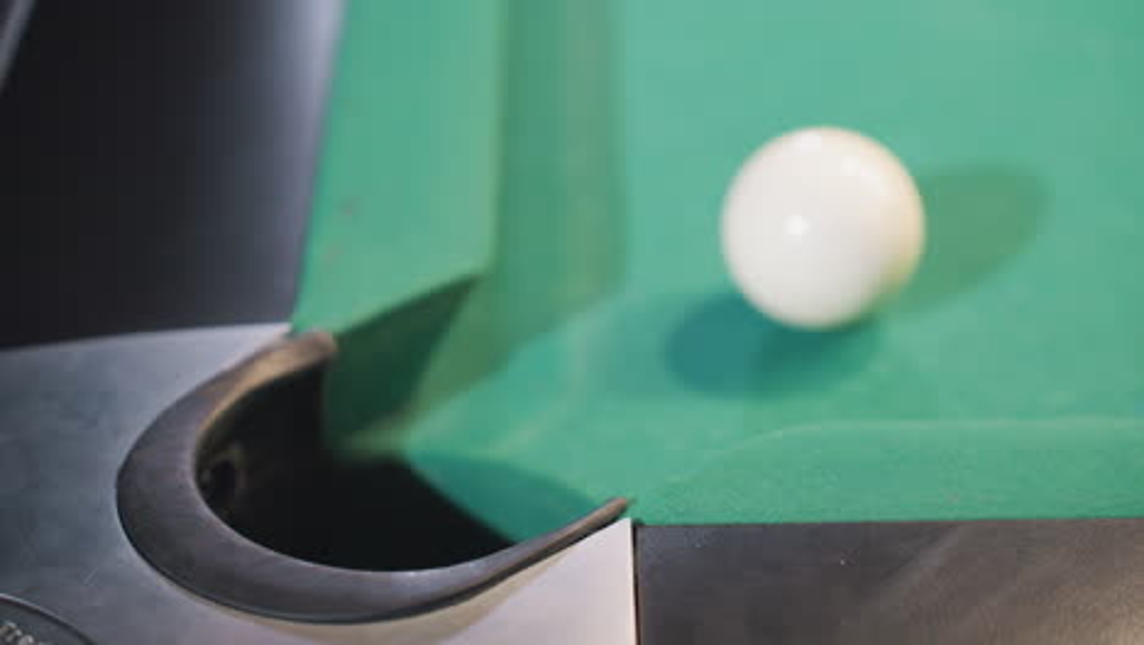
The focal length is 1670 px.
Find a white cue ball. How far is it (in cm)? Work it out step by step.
Pixel: (822, 228)
Edge pixels: (744, 291), (900, 162)
Size in the image = √((900 - 744)² + (291 - 162)²) = 202 px
Actual size ≈ 5.7 cm
Depth = focal length × actual size / size in the image = 1670 × 5.7 / 202 = 47.1 cm
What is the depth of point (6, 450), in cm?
42.5
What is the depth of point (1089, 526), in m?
0.38
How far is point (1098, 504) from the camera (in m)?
0.39
